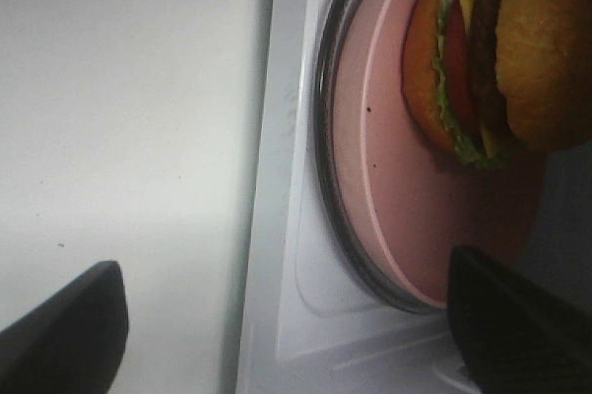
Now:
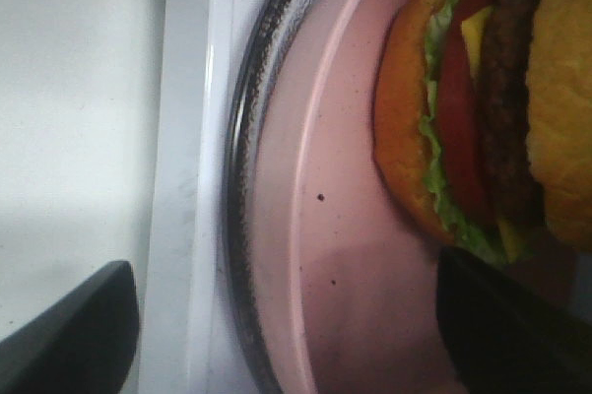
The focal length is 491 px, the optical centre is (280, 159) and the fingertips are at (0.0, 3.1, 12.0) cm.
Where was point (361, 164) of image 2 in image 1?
[394, 94]
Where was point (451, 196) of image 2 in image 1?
[451, 112]
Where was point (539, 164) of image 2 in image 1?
[502, 81]
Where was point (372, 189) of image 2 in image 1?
[399, 110]
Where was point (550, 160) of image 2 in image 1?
[508, 78]
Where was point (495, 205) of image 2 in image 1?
[479, 117]
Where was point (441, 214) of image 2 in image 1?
[444, 121]
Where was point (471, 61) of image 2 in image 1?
[465, 23]
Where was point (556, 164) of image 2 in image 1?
[511, 81]
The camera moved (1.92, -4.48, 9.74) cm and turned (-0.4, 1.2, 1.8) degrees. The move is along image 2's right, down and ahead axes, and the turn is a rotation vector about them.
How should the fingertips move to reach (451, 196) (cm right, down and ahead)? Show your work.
Same point in image 1: (451, 112)
Lens distortion: small
Without the rotation = (451, 112) rotated by (0.4, -1.2, -1.8) degrees = (438, 104)
Shift in y = 104 - 196 = -92 px
Pixels from centre = 104 - 159 = -55 px
Depth = (focal length * move down - pixels from centre * move ahead) / shift = (491 * (-4.48) - (-55) * 9.74) / (-92) = (-2199.68 - (-535.7)) / (-92) = -1663.98 / (-92) = 18.1 cm
Right of the camera = (x - centre x) * depth / focal length = (451 - 280) * 18.1 / 491 = 6.3 cm
Down from the camera = (y - centre y) * depth / focal length = (196 - 159) * 18.1 / 491 = 1.4 cm
From the fingertips = (right, down, depth) - fingertips = (6.3, 1.4, 18.1) - (0.0, 3.1, 12.0) = (6.3, -1.7, 6.1) cm
Between the fingers? no
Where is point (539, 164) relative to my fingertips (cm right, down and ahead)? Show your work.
Same point in image 1: (502, 81)
Lens distortion: small
Without the rotation = (502, 81) rotated by (0.4, -1.2, -1.8) degrees = (487, 71)
Shift in y = 71 - 164 = -93 px
Pixels from centre = 71 - 159 = -88 px
Depth = (focal length * move down - pixels from centre * move ahead) / shift = (491 * (-4.48) - (-88) * 9.74) / (-93) = (-2199.68 - (-857.12)) / (-93) = -1342.56 / (-93) = 14.4 cm
Right of the camera = (x - centre x) * depth / focal length = (539 - 280) * 14.4 / 491 = 7.6 cm
Down from the camera = (y - centre y) * depth / focal length = (164 - 159) * 14.4 / 491 = 0.1 cm
From the fingertips = (right, down, depth) - fingertips = (7.6, 0.1, 14.4) - (0.0, 3.1, 12.0) = (7.6, -3.0, 2.4) cm
Between the fingers? no
